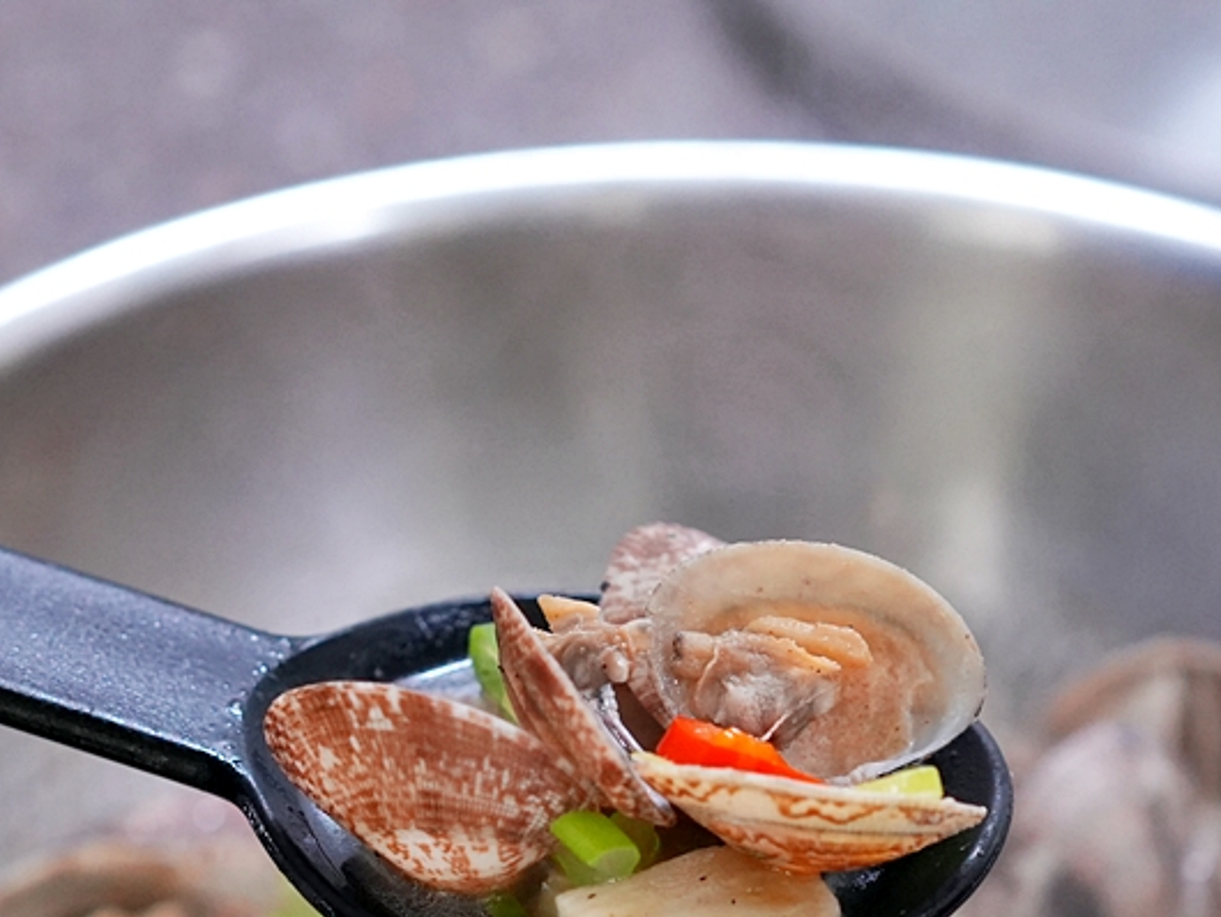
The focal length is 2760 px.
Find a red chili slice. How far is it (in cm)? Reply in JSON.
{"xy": [726, 749], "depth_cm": 27.4}
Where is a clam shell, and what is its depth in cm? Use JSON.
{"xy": [805, 816], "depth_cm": 26.0}
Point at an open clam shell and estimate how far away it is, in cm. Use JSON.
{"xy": [809, 708], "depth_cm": 28.5}
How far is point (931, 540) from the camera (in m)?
0.432
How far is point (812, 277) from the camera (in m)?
0.414
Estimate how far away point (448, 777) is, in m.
0.276
